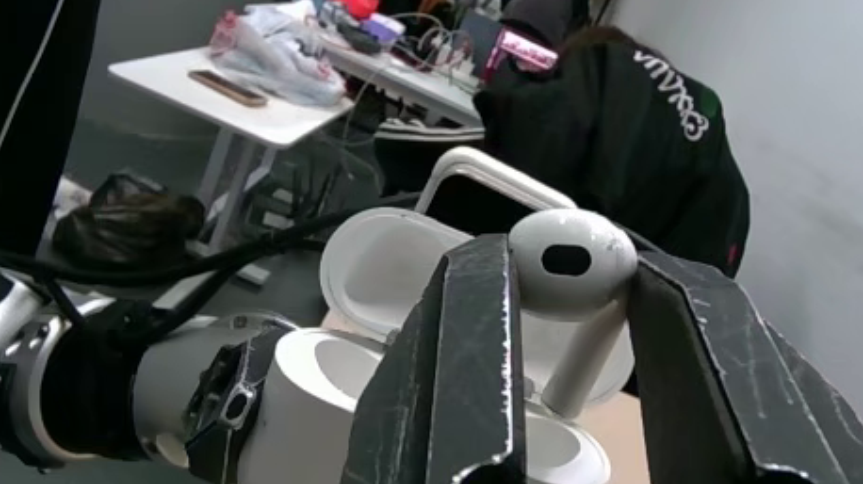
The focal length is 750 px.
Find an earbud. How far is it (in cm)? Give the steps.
Location: (577, 260)
Opposite edges: (572, 209), (572, 319)
Size in pixels = 319 - 209 = 110 px
Actual size ≈ 1.5 cm
Depth = focal length * actual size / size in pixels = 750 * 1.5 / 110 = 10.2 cm
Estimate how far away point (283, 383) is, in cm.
14.6
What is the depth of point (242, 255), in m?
0.27
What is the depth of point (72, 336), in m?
0.29
